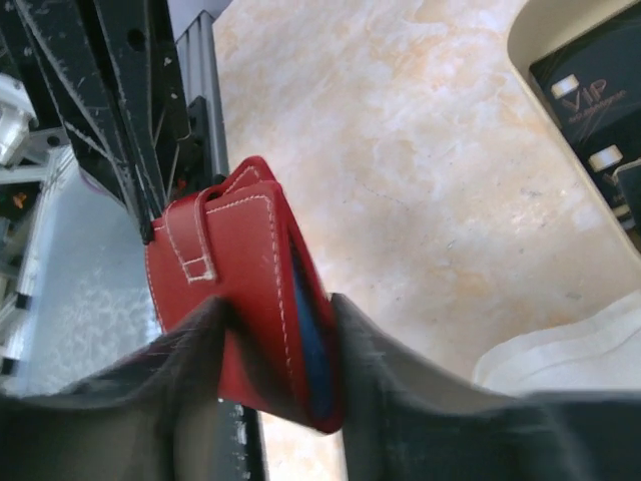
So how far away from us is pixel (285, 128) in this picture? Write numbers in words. forty-two centimetres
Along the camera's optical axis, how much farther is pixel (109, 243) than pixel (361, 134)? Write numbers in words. twenty-four centimetres
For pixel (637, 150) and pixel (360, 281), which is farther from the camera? pixel (360, 281)
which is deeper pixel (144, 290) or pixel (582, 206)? pixel (144, 290)
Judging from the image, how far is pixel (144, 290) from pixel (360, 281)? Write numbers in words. twenty-nine centimetres
